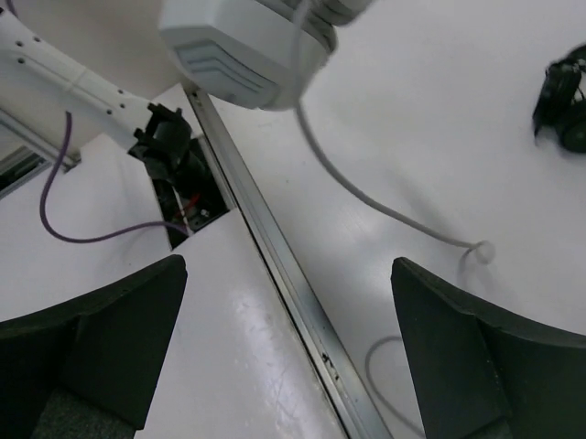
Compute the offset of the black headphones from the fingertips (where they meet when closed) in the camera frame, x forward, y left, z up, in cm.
(27.0, -31.2, 14.5)
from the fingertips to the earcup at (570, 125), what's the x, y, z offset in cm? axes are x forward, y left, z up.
(25.4, -31.2, 12.3)
